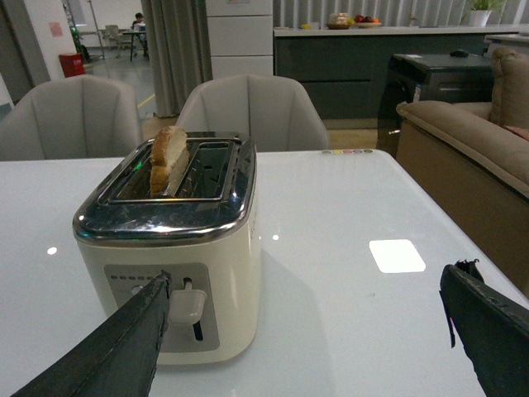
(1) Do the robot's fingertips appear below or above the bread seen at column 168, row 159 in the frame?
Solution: Below
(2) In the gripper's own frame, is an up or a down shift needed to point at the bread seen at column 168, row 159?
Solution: Down
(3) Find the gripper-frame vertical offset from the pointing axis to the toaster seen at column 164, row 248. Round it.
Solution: Down by 8 centimetres
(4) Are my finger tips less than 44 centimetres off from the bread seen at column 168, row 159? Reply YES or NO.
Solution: YES
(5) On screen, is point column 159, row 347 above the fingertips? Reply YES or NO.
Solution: NO
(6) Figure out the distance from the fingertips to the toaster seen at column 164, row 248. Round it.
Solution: Around 17 centimetres
